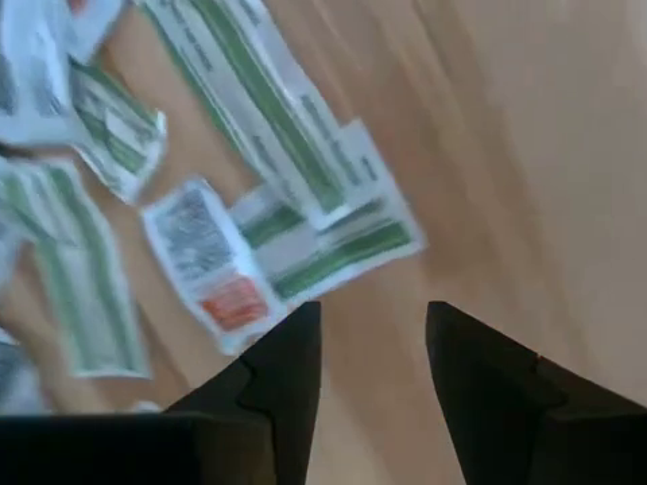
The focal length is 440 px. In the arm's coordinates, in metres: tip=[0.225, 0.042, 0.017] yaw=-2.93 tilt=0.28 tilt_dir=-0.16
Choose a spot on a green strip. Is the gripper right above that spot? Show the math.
Green strip: at (97, 249)
Going straight down, the gripper lands at: (396, 277)
Error right in the image ≈ -0.108 m
Error up in the image ≈ 0.002 m
Image right, in the arm's axes = (cos(yaw), sin(yaw)) = (cos(-2.93), sin(-2.93)) = (-0.978, -0.210)
Image up, in the arm's axes = (-sin(yaw), cos(yaw)) = (0.210, -0.978)
Move = error right * image right + error up * image up = -0.108 * (-0.978, -0.210) + 0.002 * (0.210, -0.978) = (0.106, 0.021) m
New position = tip + move = (0.225, 0.042) + (0.106, 0.021) = (0.331, 0.063) m
Length of the move = sqrt(0.106^2 + 0.021^2) = 0.108 m
Lined up (within 0.02 m)? 0.108 >= 0.02, so no
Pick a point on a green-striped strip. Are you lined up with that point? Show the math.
Green-striped strip: at (236, 47)
Going straight down, the gripper lands at: (396, 277)
Error right in the image ≈ -0.049 m
Error up in the image ≈ 0.068 m
Image right, in the arm's axes = (cos(yaw), sin(yaw)) = (cos(-2.93), sin(-2.93)) = (-0.978, -0.210)
Image up, in the arm's axes = (-sin(yaw), cos(yaw)) = (0.210, -0.978)
Move = error right * image right + error up * image up = -0.049 * (-0.978, -0.210) + 0.068 * (0.210, -0.978) = (0.062, -0.056) m
New position = tip + move = (0.225, 0.042) + (0.062, -0.056) = (0.287, -0.014) m
Length of the move = sqrt(0.062^2 + (-0.056)^2) = 0.084 m
Lined up (within 0.02 m)? 0.084 >= 0.02, so no
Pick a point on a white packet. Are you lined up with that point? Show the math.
White packet: at (202, 251)
Going straight down, the gripper lands at: (396, 277)
Error right in the image ≈ -0.064 m
Error up in the image ≈ 0.005 m
Image right, in the arm's axes = (cos(yaw), sin(yaw)) = (cos(-2.93), sin(-2.93)) = (-0.978, -0.210)
Image up, in the arm's axes = (-sin(yaw), cos(yaw)) = (0.210, -0.978)
Move = error right * image right + error up * image up = -0.064 * (-0.978, -0.210) + 0.005 * (0.210, -0.978) = (0.064, 0.009) m
New position = tip + move = (0.225, 0.042) + (0.064, 0.009) = (0.289, 0.051) m
Length of the move = sqrt(0.064^2 + 0.009^2) = 0.065 m
Lined up (within 0.02 m)? 0.065 >= 0.02, so no
